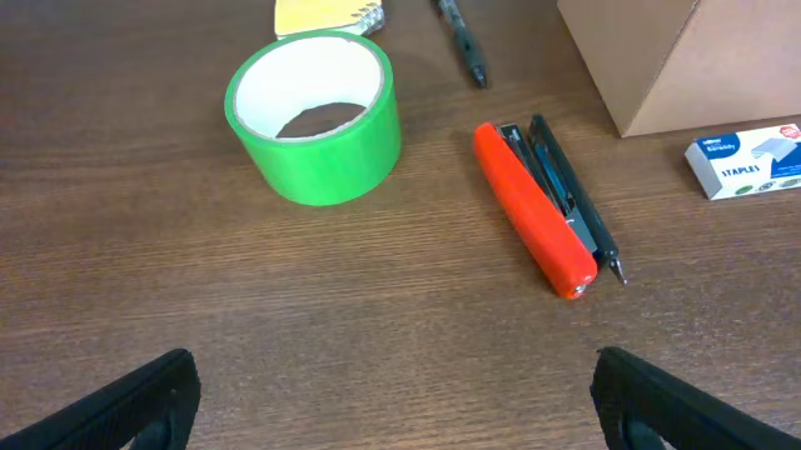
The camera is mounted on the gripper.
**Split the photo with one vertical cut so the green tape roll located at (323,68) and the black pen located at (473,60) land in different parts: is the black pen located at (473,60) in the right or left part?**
Right

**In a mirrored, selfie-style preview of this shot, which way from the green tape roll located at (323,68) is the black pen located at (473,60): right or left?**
Left

